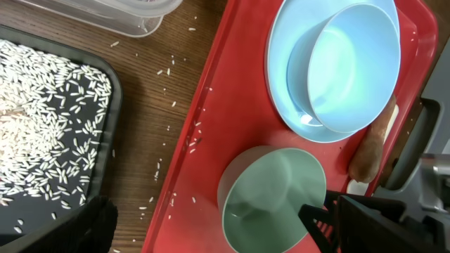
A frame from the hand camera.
What lateral correction lines the TCP up with the black tray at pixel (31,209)? In cm, please.

left by 15.9

Which way, up or down in the wrist camera picture, should the jaws move so they point straight at the black tray?

down

How far should I advance the hand so its fingertips are level with the black tray? In cm, please. Leave out the unit.

6.6

